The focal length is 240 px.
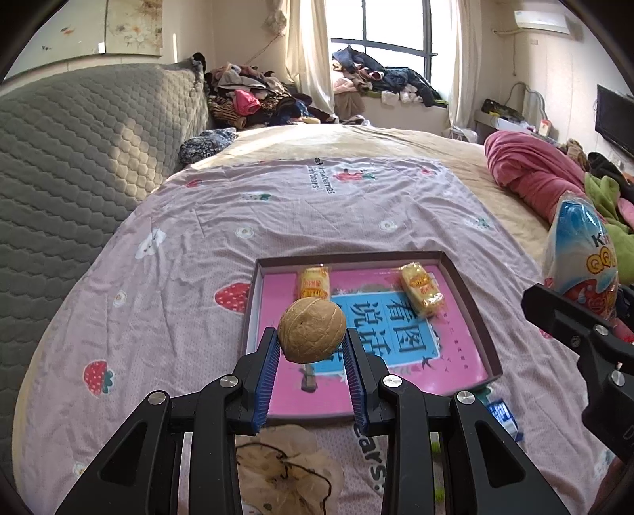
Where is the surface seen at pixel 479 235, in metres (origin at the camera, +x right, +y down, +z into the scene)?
(0.365, -0.080, 0.445)

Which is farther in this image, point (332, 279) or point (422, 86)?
point (422, 86)

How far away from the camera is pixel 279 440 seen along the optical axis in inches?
6.63

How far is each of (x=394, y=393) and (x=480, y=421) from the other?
3.3cm

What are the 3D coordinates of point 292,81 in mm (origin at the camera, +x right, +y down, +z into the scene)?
(-195, -1791, 1794)

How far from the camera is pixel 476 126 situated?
2116mm

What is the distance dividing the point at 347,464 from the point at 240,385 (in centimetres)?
19.6

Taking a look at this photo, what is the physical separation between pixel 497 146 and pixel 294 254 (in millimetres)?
855

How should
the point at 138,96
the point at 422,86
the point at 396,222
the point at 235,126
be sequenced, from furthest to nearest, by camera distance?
the point at 422,86, the point at 235,126, the point at 138,96, the point at 396,222

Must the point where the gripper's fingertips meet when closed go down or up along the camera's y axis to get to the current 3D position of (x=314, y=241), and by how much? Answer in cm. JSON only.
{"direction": "up", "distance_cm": 8.7}

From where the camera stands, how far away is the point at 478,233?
0.448 metres

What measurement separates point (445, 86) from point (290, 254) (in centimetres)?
308.6

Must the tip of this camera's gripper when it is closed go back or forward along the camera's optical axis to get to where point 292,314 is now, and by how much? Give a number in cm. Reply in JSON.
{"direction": "back", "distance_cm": 1.8}

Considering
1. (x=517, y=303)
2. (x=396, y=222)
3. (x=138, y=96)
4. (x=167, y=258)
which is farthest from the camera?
(x=138, y=96)

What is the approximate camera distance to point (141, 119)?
627 mm

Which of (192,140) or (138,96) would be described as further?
(192,140)

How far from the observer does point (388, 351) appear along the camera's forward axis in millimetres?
279

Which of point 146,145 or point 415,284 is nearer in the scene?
point 415,284

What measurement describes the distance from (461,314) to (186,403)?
353 millimetres

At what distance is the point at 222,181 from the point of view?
637 mm

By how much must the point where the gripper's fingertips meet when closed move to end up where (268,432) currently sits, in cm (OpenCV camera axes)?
(-3.7, 10.1, 4.2)

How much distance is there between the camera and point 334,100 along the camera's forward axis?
1980mm

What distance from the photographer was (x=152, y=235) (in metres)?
0.455

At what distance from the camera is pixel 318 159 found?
28.24 inches

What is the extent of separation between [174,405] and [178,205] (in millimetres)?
600

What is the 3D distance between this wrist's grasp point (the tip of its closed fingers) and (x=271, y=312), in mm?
204

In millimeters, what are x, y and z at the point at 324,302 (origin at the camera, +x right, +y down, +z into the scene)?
(5, 15, 116)
